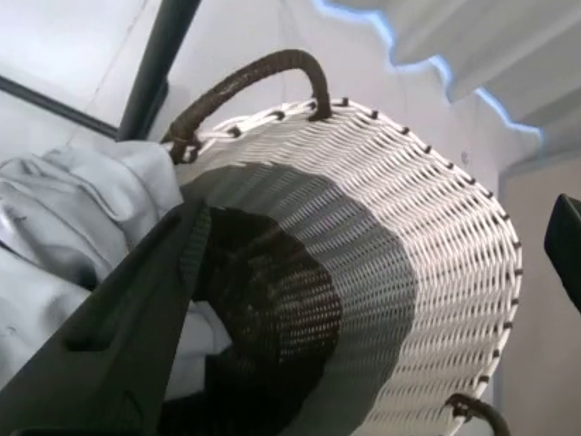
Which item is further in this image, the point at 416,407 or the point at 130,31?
the point at 130,31

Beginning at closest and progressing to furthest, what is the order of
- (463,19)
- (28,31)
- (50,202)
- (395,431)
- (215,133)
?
1. (50,202)
2. (215,133)
3. (395,431)
4. (28,31)
5. (463,19)

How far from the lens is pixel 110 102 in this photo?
0.769 m

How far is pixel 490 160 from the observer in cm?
118.3

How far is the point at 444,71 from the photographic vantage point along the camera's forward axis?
113.5 cm

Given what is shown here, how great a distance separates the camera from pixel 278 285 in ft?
2.501

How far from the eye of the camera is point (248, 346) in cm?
75.4

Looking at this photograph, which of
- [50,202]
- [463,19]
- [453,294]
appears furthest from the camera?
[463,19]

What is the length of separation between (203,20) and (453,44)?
1.875 feet

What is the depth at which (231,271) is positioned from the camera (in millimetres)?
773

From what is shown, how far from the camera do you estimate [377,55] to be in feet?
3.516

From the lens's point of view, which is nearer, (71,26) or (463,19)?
(71,26)

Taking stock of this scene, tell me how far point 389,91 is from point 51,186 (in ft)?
3.044

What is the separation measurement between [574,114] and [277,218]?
96.1cm

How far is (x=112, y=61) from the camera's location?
786 millimetres

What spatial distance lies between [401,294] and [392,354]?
0.298 ft

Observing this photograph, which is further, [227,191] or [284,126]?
[227,191]

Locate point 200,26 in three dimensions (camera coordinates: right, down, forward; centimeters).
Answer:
(-16.5, -35.9, 87.6)

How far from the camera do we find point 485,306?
1.531 ft

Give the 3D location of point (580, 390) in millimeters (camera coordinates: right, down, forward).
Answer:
(570, 340, 827)

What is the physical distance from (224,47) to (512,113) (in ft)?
2.636

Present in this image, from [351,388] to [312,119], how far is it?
336mm

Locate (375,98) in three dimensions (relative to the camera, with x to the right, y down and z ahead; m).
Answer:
(0.199, -0.279, 1.043)
